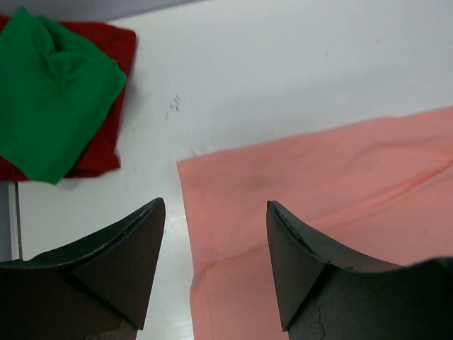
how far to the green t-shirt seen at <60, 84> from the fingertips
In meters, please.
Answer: Something like 0.326 meters.
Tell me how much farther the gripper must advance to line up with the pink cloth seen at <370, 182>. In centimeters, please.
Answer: That'd be 14.9 centimeters.
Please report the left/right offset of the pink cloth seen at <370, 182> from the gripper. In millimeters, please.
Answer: 202 millimeters to the right to line up with the pink cloth seen at <370, 182>.
